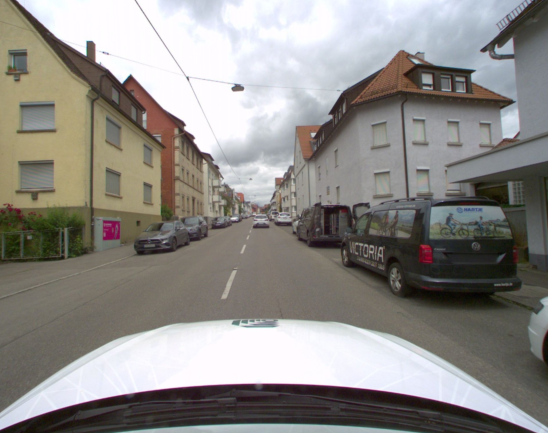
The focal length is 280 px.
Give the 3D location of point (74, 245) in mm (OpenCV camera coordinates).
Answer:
(-8937, 1287, 11942)

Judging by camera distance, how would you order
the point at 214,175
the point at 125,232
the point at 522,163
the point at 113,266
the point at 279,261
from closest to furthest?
the point at 522,163 → the point at 279,261 → the point at 113,266 → the point at 125,232 → the point at 214,175

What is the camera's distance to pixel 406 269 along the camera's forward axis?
5.28 m

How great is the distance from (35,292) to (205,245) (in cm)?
863

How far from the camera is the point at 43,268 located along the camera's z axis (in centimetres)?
939

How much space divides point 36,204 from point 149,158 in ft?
31.8

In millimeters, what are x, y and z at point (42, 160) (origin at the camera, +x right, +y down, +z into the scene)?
(-11197, -2693, 12721)

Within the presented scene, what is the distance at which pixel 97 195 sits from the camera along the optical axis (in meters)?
13.9

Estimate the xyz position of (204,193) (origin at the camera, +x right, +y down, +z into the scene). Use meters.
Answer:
(-11.73, -3.85, 46.57)

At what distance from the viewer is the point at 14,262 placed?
464 inches

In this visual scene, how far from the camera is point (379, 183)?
1766 cm

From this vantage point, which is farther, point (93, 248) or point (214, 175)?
point (214, 175)

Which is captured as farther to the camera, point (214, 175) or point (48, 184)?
point (214, 175)

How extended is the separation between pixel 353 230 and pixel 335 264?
4.31ft

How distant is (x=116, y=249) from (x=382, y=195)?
1525 cm

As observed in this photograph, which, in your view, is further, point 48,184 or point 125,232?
point 125,232

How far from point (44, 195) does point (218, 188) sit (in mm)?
46146

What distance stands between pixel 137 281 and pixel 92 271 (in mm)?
3411

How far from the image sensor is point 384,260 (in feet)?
20.4

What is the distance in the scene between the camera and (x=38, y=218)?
12.2 m

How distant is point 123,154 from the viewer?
55.3 ft

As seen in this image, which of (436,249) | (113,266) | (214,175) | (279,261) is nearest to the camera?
(436,249)

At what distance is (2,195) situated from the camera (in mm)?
12618
